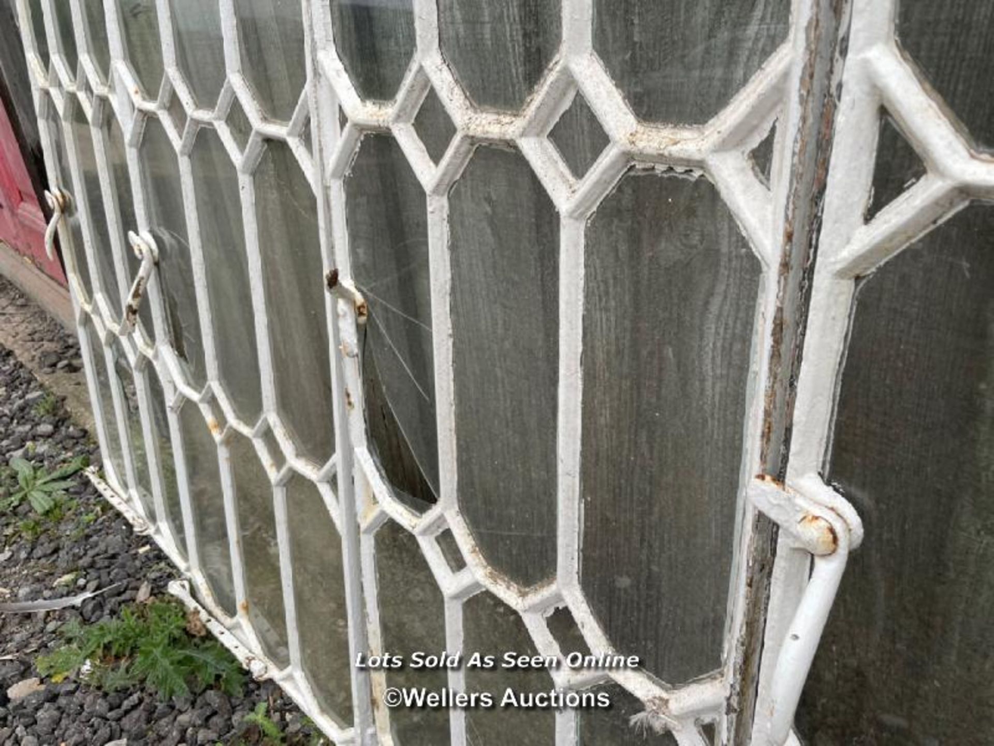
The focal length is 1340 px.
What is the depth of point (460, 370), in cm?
96.7
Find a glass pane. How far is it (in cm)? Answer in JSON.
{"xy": [664, 415], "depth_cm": 84.0}
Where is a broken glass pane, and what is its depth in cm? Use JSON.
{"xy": [396, 317], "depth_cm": 102.4}
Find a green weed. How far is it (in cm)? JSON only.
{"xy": [143, 654], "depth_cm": 149.1}
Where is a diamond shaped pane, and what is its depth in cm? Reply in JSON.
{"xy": [579, 137], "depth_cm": 83.1}
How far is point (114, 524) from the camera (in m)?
1.816
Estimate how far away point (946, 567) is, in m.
0.754
